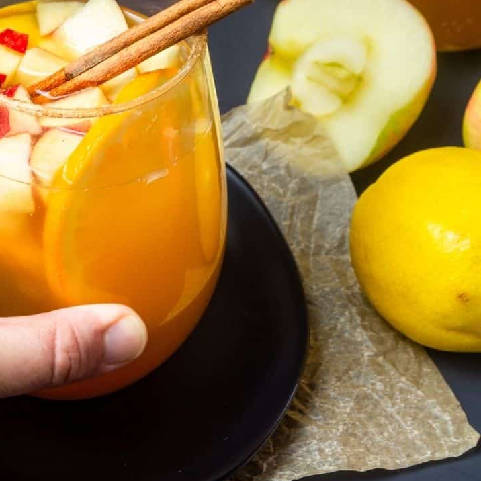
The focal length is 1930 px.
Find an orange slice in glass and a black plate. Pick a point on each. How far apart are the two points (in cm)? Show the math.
Orange slice in glass: at (116, 207), depth ~ 51.6 cm
Black plate: at (134, 418), depth ~ 56.4 cm
Difference in the image plane ~ 6.5 cm
Depth difference = 56.4 - 51.6 = 4.8 cm
Total distance = sqrt(difference in the image plane**2 + depth difference**2) = sqrt(6.5**2 + 4.8**2) = 8.1 cm
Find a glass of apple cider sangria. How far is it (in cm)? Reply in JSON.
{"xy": [69, 152], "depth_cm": 50.8}
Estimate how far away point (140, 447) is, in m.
0.554
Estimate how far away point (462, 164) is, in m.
0.601
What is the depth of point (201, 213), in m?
0.541
